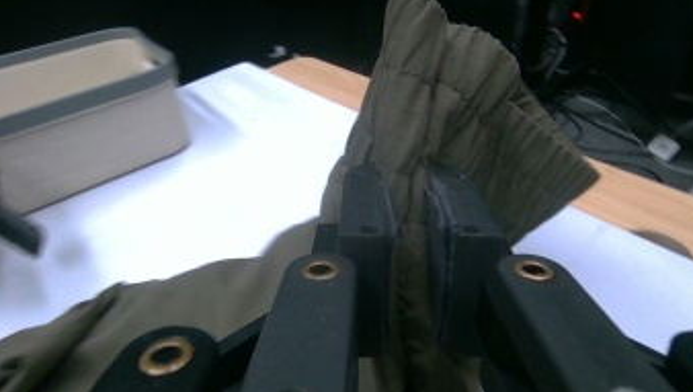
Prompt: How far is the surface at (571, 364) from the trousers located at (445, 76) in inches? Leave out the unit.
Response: 3.4

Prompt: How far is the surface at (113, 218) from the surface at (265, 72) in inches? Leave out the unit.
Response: 12.1

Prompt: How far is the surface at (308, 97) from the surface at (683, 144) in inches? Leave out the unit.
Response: 60.5

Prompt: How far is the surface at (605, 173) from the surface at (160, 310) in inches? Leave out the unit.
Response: 14.4

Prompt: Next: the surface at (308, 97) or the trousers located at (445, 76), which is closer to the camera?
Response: trousers located at (445, 76)

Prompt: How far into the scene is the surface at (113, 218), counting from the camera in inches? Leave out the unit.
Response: 15.0

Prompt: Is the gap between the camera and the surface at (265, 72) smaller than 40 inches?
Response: yes

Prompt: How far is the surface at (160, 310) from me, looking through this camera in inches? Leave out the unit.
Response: 10.9

